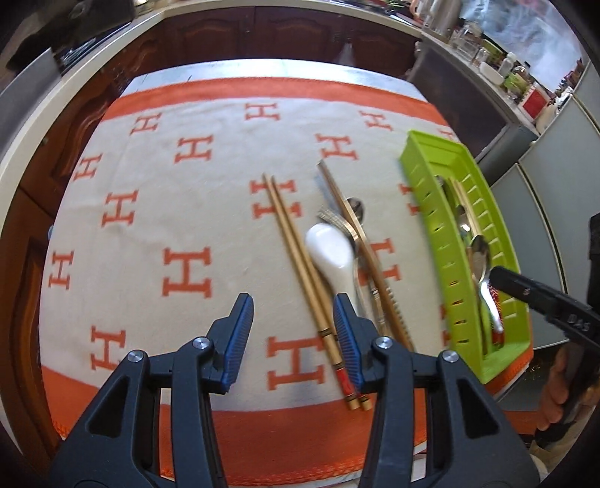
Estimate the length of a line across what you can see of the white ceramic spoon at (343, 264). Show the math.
True size ~ 3.1 cm
Opposite edges: (324, 277), (354, 257)
Size in the image = sqrt((354 - 324)**2 + (277 - 257)**2) = 36 px
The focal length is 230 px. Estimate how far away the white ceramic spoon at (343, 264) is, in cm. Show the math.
Distance = focal length * true size / size in the image = 230 * 3.1 / 36 = 19.8 cm
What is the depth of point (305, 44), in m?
0.701
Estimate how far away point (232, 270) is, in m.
0.190
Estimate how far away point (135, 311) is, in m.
0.160
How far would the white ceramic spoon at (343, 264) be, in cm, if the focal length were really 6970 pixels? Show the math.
Distance = focal length * true size / size in the image = 6970 * 3.1 / 36 = 600.2 cm
